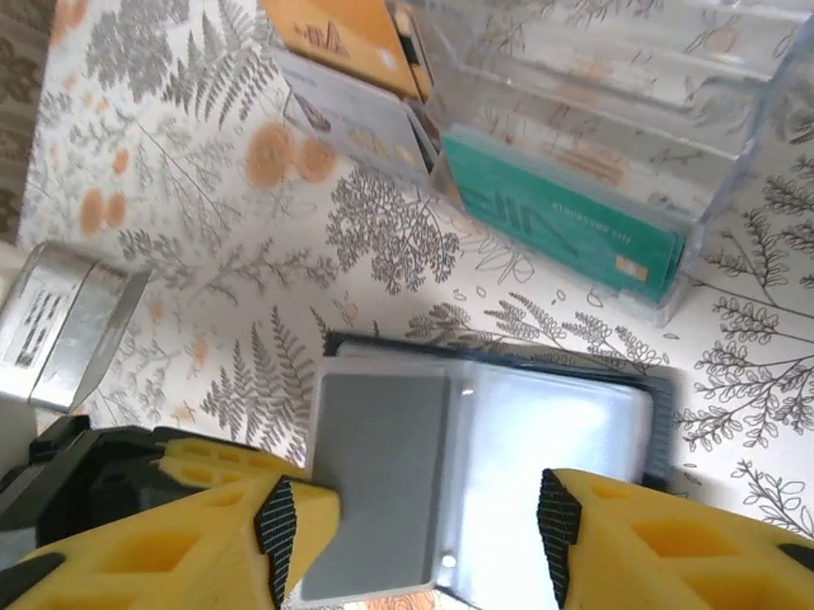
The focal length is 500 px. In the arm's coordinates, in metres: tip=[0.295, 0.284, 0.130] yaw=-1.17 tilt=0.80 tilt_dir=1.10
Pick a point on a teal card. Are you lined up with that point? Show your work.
Teal card: at (620, 250)
Spot straight below the gripper: (574, 435)
Gap right in the picture ≈ 0.025 m
Gap up in the picture ≈ 0.060 m
Picture right, in the arm's axes = (cos(yaw), sin(yaw)) = (cos(-1.17), sin(-1.17)) = (0.390, -0.921)
Picture up, in the arm's axes = (-sin(yaw), cos(yaw)) = (0.921, 0.390)
Move = gap right * picture right + gap up * picture up = 0.025 * (0.390, -0.921) + 0.060 * (0.921, 0.390) = (0.065, 0.000) m
New position = tip + move = (0.295, 0.284) + (0.065, 0.000) = (0.360, 0.284) m
Distance to move = sqrt(0.065^2 + 0.000^2) = 0.065 m
Lined up (within 0.02 m)? 0.065 >= 0.02, so no
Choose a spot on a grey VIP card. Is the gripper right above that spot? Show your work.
Grey VIP card: at (351, 115)
Spot straight below the gripper: (574, 435)
Gap right in the picture ≈ -0.076 m
Gap up in the picture ≈ 0.133 m
Picture right, in the arm's axes = (cos(yaw), sin(yaw)) = (cos(-1.17), sin(-1.17)) = (0.390, -0.921)
Picture up, in the arm's axes = (-sin(yaw), cos(yaw)) = (0.921, 0.390)
Move = gap right * picture right + gap up * picture up = -0.076 * (0.390, -0.921) + 0.133 * (0.921, 0.390) = (0.093, 0.122) m
New position = tip + move = (0.295, 0.284) + (0.093, 0.122) = (0.388, 0.406) m
Distance to move = sqrt(0.093^2 + 0.122^2) = 0.153 m
Lined up (within 0.02 m)? 0.153 >= 0.02, so no
